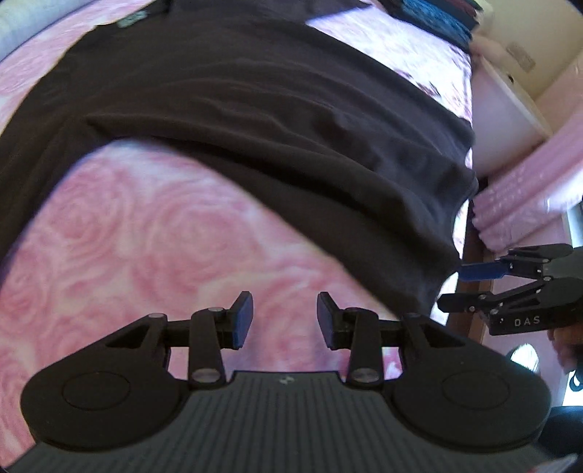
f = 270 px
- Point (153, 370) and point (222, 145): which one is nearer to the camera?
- Point (153, 370), it seems.
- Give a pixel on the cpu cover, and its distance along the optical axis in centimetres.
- I can't see the cpu cover here.
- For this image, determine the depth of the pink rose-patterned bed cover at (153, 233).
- Roughly 21 cm.
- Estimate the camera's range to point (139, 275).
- Looks like 19 cm.
